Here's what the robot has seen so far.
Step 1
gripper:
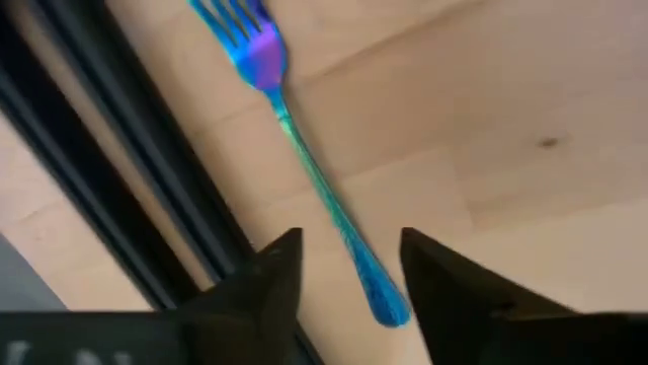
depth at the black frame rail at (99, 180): 17 cm
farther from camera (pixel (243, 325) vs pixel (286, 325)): pixel (286, 325)
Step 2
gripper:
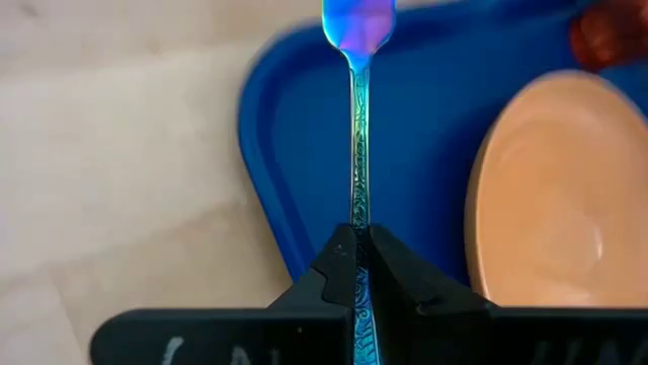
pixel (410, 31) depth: 23 cm
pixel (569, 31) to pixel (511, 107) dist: 17 cm
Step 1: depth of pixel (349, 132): 14 cm
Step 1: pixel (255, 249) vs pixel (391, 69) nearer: pixel (391, 69)
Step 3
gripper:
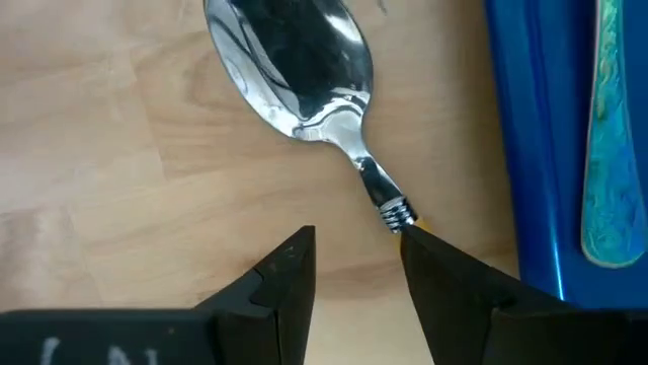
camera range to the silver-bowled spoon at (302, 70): 11 cm
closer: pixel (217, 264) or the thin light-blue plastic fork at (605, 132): the thin light-blue plastic fork at (605, 132)
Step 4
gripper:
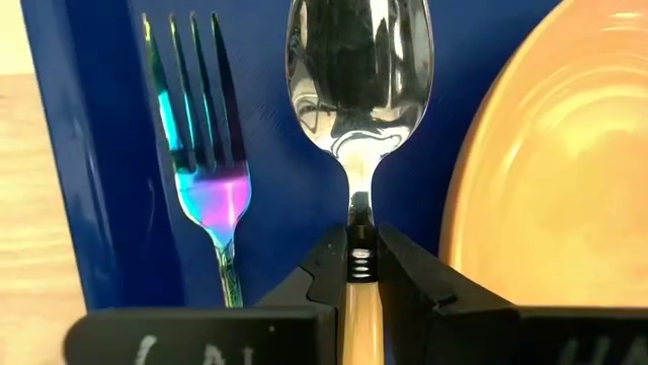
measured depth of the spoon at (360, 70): 9 cm
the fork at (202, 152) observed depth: 11 cm
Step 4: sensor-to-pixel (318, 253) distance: 8 cm
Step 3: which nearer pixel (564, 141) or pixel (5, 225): pixel (564, 141)
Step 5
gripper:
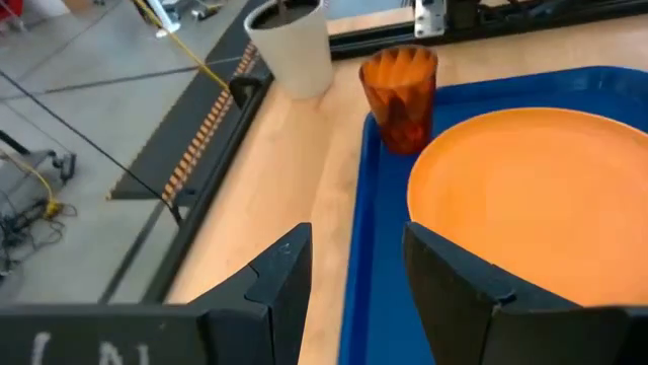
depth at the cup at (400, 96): 37 cm
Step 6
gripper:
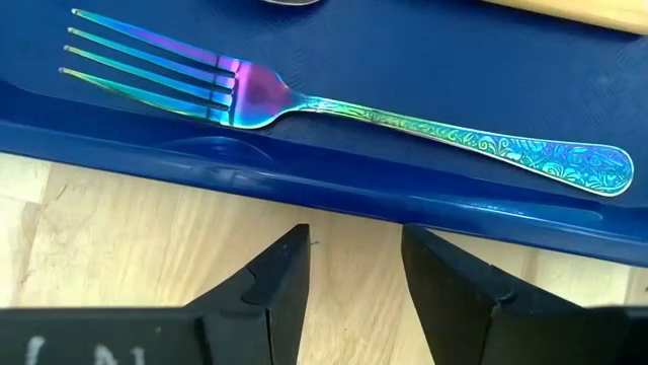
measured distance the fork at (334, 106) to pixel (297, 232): 5 cm
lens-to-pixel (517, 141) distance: 12 cm
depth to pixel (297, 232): 10 cm
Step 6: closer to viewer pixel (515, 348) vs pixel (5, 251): pixel (515, 348)
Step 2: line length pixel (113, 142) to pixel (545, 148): 30 cm
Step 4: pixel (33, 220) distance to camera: 10 cm
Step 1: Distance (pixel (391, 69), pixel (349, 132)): 3 cm
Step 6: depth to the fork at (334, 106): 12 cm
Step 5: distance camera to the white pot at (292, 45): 49 cm
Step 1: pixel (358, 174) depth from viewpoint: 15 cm
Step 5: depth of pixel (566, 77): 43 cm
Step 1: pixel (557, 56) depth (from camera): 11 cm
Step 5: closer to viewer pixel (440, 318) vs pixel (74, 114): pixel (440, 318)
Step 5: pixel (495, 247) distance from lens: 32 cm
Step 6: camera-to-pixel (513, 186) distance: 12 cm
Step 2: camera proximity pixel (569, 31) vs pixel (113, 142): pixel (113, 142)
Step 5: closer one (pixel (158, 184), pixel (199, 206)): pixel (199, 206)
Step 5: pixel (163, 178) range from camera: 182 cm
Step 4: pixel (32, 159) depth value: 10 cm
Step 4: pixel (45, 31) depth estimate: 10 cm
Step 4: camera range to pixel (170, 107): 11 cm
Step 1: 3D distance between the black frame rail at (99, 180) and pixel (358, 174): 13 cm
